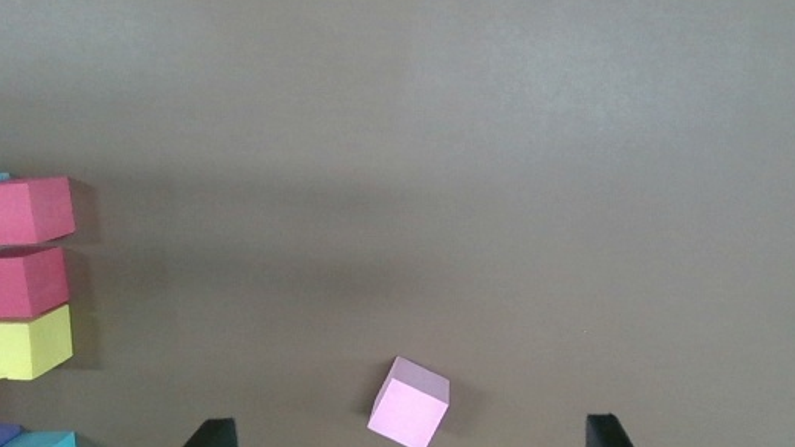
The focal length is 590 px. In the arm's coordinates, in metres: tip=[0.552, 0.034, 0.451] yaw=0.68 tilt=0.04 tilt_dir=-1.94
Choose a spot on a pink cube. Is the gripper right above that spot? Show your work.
Pink cube: pixel (413, 398)
Where the gripper would land: (454, 203)
Error right in the image ~ -0.042 m
Error up in the image ~ -0.186 m
Image right, in the arm's axes = (cos(yaw), sin(yaw)) = (cos(0.68), sin(0.68)) = (0.778, 0.629)
Image up, in the arm's axes = (-sin(yaw), cos(yaw)) = (-0.629, 0.778)
Move = error right * image right + error up * image up = -0.042 * (0.778, 0.629) + (-0.186) * (-0.629, 0.778) = (0.084, -0.171) m
Target = tip + move = (0.552, 0.034) + (0.084, -0.171) = (0.636, -0.137) m
Distance to move = sqrt(0.084**2 + (-0.171)**2) = 0.191 m
Lined up (within 0.02 m)? 0.191 >= 0.02, so no
